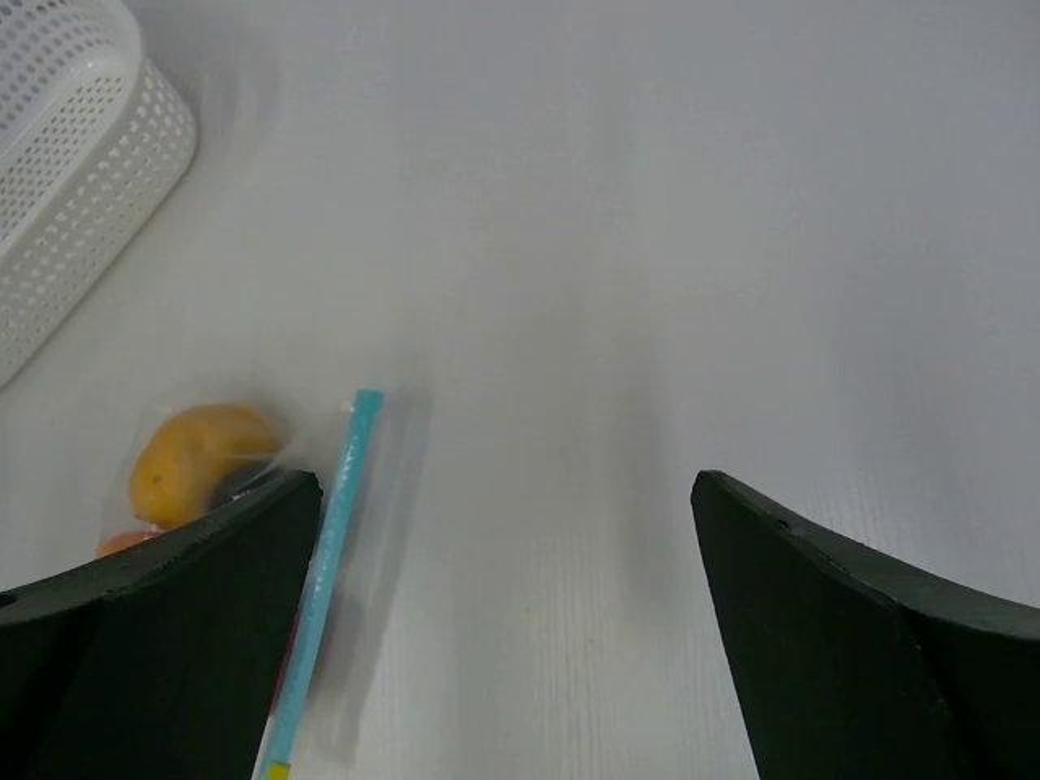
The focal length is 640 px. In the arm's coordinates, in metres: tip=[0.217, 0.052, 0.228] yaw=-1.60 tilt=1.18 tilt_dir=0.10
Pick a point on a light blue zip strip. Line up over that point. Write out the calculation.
Light blue zip strip: pixel (366, 402)
Spot straight below the gripper: (620, 541)
Error right in the image ≈ -0.143 m
Error up in the image ≈ 0.081 m
Image right, in the arm's axes = (cos(yaw), sin(yaw)) = (cos(-1.60), sin(-1.60)) = (-0.029, -1.000)
Image up, in the arm's axes = (-sin(yaw), cos(yaw)) = (1.000, -0.029)
Move = error right × image right + error up × image up = -0.143 × (-0.029, -1.000) + 0.081 × (1.000, -0.029) = (0.085, 0.141) m
New position = tip + move = (0.217, 0.052) + (0.085, 0.141) = (0.302, 0.193) m
Distance to move = √(0.085² + 0.141²) = 0.165 m
Already lined up (within 0.02 m)? 0.165 ≥ 0.02, so no
